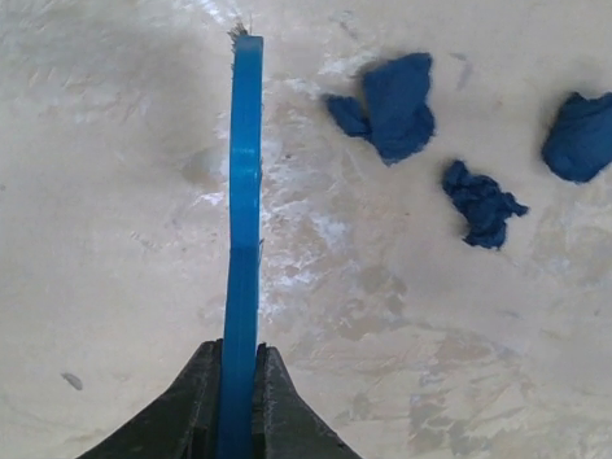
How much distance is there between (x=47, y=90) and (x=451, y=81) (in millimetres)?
204

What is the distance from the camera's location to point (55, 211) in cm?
26.5

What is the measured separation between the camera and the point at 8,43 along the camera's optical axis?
0.237 metres

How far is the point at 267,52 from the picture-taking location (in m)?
0.272

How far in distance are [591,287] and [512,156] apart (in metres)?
0.126

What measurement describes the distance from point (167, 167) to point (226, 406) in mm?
190

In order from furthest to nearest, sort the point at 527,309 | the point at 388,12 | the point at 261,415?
the point at 527,309
the point at 388,12
the point at 261,415

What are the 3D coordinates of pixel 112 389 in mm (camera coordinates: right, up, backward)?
(-111, -92, -307)

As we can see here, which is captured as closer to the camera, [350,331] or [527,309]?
[350,331]

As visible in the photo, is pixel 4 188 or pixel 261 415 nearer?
pixel 261 415

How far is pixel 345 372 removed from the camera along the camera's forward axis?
1.160ft

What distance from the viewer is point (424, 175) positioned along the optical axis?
12.68 inches

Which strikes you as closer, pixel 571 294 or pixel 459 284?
pixel 459 284

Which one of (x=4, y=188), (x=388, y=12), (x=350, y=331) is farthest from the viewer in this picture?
(x=350, y=331)

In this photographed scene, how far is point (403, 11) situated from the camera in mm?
287

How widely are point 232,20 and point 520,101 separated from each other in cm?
16.8

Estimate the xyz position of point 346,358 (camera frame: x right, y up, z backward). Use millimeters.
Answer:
(25, -82, -350)

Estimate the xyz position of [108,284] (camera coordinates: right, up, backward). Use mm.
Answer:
(-104, -29, -286)

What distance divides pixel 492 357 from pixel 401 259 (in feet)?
0.367

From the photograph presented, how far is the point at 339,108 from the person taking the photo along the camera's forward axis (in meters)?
0.283

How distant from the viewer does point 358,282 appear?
0.333m

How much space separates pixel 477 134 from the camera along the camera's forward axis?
324 mm

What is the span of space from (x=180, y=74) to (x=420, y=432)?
0.947ft
